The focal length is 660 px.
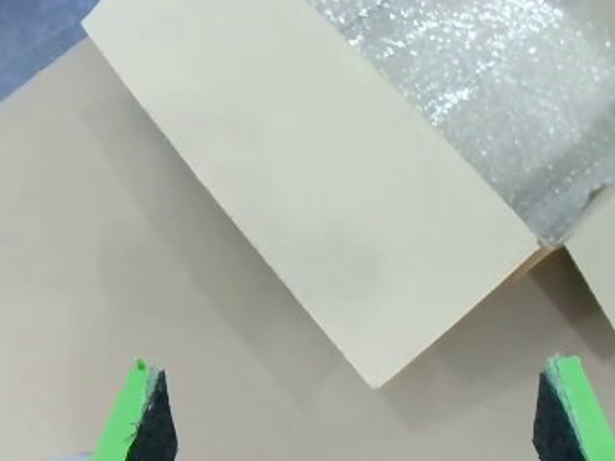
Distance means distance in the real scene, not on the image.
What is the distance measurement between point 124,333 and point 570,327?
1.020 feet

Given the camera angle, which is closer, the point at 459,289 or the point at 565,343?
the point at 459,289

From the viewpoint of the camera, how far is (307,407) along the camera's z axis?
0.427 meters

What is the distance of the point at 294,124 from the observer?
391mm

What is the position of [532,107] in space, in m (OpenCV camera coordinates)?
(0.168, -0.091, 0.466)

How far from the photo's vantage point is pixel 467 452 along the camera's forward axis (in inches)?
16.19

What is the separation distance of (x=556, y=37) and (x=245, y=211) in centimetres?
28.5

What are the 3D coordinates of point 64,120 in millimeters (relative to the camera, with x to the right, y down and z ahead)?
(-194, -85, 494)

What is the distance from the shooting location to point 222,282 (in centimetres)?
45.3

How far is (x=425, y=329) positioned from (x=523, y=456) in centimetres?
13.4

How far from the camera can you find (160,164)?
0.478 metres

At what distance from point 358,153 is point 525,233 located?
10.6 centimetres

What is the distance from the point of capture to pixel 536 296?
0.435 m

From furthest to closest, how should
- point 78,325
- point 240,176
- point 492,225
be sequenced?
1. point 78,325
2. point 240,176
3. point 492,225

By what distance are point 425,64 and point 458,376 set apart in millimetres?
230

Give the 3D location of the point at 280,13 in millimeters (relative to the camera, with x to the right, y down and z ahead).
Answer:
(-18, -136, 398)

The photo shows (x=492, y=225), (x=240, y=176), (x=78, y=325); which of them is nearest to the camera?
(x=492, y=225)

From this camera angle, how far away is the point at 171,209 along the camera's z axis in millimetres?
469

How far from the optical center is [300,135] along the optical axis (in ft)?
1.279

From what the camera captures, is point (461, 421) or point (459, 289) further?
point (461, 421)

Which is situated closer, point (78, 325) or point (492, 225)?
point (492, 225)

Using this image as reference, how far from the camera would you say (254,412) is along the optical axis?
42.7 centimetres

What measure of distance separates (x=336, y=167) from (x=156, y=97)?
0.136 metres
